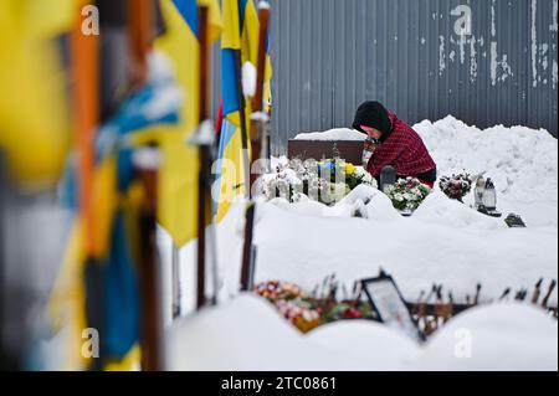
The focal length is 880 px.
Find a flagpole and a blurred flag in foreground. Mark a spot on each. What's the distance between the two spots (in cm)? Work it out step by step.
Flagpole: at (85, 168), depth ≈ 232.9 cm
Blurred flag in foreground: at (112, 235), depth ≈ 242.4 cm
Difference in the image plane ≈ 18.9 cm
Depth difference = 242.4 − 232.9 = 9.5 cm
Distance = √(difference in the image plane² + depth difference²) = √(18.9² + 9.5²) = 21.2 cm
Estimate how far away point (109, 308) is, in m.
2.441
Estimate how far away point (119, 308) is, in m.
2.452
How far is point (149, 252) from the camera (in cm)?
240.4
